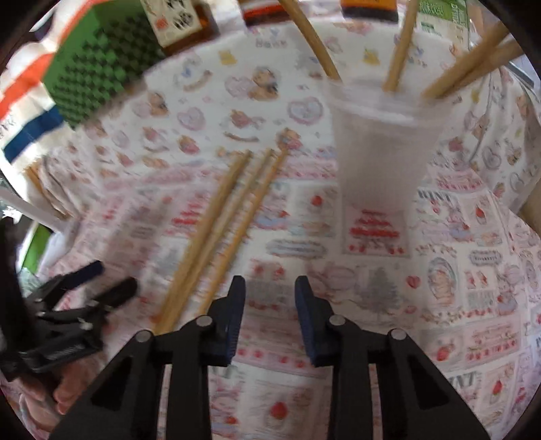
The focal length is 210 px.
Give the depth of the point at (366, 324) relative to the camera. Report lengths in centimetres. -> 11.1 cm
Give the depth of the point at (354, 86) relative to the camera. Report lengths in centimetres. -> 8.6 cm
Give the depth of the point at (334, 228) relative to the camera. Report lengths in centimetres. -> 15.7 cm
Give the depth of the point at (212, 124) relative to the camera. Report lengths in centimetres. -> 21.4 cm
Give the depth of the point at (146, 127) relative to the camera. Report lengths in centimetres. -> 21.7 cm
